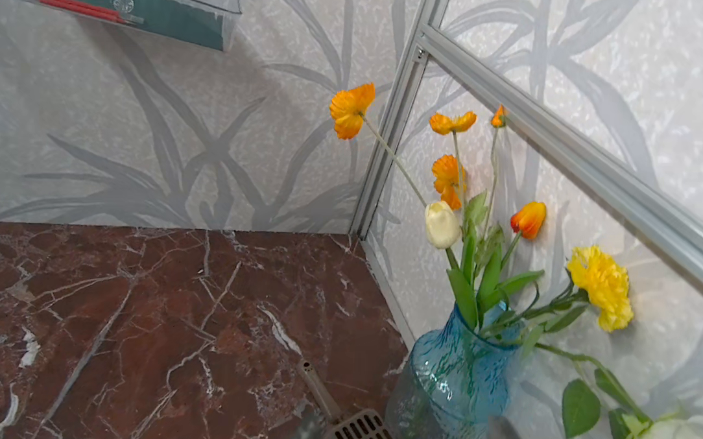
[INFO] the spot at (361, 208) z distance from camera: 886 millimetres
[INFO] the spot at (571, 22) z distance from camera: 462 millimetres
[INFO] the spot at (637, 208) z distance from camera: 356 millimetres
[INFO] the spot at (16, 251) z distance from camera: 643 millimetres
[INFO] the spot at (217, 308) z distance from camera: 657 millimetres
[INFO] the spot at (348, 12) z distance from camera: 677 millimetres
